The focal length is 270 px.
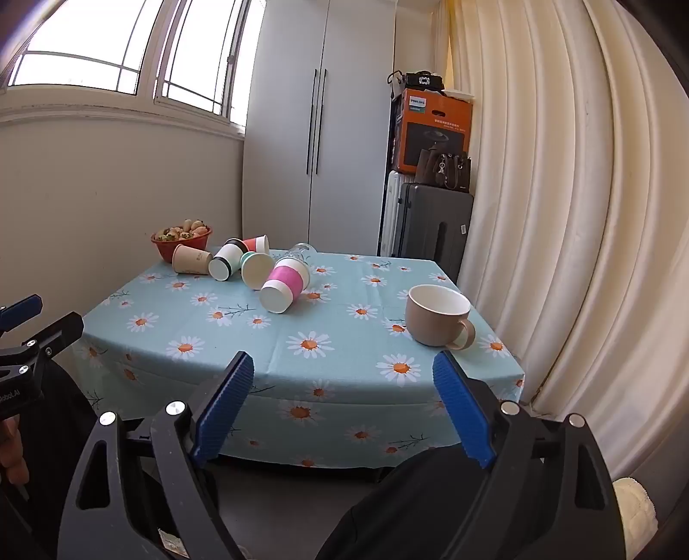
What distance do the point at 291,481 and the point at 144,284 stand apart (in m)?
0.592

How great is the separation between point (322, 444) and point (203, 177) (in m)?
1.406

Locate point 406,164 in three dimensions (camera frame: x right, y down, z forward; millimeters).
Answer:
(386, -718, 1417)

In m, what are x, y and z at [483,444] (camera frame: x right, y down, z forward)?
(0.044, 0.048, 0.062)

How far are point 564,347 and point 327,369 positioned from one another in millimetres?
811

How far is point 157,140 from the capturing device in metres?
0.764

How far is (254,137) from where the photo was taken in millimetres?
1583

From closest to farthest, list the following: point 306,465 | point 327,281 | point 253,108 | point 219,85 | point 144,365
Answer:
1. point 144,365
2. point 306,465
3. point 327,281
4. point 219,85
5. point 253,108

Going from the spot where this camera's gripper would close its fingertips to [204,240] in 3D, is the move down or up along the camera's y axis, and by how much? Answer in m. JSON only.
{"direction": "up", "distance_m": 0.162}

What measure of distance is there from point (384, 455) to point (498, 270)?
3.405 ft

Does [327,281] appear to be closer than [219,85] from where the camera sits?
Yes

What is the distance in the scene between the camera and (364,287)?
575 millimetres

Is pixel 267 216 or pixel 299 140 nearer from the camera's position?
pixel 299 140

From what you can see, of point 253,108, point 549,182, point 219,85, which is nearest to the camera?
point 549,182

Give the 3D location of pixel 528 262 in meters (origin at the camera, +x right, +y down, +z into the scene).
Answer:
(0.747, -0.095, 0.864)

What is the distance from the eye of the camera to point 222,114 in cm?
130.6

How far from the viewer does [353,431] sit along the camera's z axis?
34.8 cm

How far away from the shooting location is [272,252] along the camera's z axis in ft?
2.436

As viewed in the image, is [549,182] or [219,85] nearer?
[549,182]

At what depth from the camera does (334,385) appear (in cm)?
31.3

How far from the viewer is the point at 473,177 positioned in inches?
51.23

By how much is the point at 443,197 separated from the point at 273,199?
1157 millimetres

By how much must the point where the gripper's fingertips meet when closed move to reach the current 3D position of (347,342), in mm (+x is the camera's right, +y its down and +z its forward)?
(8, 47, 259)

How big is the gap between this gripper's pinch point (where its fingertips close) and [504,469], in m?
0.094

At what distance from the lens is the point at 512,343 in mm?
967

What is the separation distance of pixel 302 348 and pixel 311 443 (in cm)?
16.2

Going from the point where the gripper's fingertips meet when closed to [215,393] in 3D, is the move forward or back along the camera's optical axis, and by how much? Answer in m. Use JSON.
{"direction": "back", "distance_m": 0.052}
